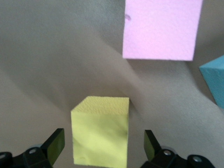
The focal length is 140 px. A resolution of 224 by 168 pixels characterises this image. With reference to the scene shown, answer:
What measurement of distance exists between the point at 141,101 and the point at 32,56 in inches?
6.72

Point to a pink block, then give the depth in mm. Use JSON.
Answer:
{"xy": [159, 27], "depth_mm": 112}

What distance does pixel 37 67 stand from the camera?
0.20 metres

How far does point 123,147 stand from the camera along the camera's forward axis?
0.14 metres

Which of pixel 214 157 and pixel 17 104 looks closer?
pixel 214 157

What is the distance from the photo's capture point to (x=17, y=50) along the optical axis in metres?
0.20

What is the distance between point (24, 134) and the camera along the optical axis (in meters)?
0.23

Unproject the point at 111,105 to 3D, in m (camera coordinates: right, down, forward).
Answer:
(-0.001, 0.023, 0.158)

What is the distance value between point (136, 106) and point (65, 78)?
4.29 inches

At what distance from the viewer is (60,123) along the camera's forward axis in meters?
0.21

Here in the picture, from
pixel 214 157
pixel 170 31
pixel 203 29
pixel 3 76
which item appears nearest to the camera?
pixel 170 31

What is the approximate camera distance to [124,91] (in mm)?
188

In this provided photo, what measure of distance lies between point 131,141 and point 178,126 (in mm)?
69

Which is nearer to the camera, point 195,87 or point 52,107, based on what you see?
point 195,87

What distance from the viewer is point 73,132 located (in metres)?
0.14

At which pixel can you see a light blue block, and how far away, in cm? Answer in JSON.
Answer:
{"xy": [215, 84], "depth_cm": 15.3}

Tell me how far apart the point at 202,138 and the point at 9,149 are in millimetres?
311

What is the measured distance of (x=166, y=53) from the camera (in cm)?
11.5

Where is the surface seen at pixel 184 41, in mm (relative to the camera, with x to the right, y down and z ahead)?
(59, -37, 111)
